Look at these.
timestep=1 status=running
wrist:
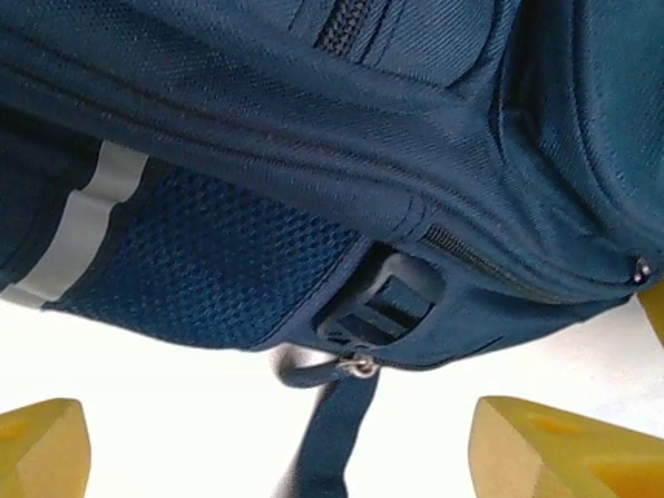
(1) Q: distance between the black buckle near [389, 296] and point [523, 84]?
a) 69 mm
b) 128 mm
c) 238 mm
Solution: a)
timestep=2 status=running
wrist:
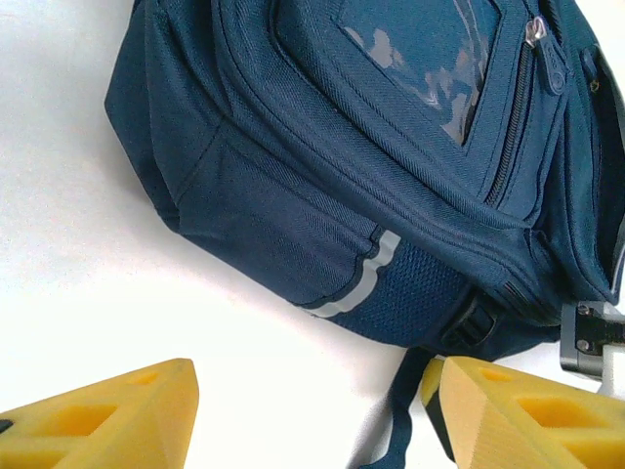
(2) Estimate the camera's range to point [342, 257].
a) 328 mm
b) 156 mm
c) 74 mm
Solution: b)
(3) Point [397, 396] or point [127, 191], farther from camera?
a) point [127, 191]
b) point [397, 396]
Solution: b)
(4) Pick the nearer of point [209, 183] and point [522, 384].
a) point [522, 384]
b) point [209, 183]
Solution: a)
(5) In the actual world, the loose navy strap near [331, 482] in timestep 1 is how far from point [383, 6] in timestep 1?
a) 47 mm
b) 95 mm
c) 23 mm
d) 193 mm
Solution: d)
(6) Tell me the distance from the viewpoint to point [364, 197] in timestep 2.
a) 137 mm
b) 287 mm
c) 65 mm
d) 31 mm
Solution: a)
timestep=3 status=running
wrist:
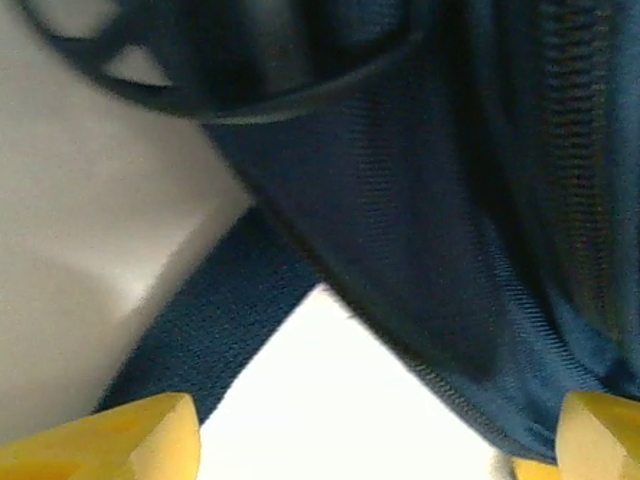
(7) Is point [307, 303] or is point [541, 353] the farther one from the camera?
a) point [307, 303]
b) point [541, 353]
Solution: a)
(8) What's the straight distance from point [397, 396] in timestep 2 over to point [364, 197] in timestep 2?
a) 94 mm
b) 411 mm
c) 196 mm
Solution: c)
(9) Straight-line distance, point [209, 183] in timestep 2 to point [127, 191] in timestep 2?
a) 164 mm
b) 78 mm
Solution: b)
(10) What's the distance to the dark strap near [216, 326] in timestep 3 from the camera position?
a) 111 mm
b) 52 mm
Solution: a)
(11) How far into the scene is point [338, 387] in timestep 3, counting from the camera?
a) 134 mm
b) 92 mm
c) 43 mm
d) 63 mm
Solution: a)
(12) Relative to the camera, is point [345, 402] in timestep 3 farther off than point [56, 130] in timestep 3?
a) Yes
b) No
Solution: a)
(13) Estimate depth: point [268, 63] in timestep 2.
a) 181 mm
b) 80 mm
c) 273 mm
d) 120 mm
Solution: d)
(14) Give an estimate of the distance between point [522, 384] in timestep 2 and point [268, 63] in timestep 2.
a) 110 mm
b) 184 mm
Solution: a)
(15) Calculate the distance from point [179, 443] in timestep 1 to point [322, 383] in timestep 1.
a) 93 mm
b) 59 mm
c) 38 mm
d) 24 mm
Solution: b)
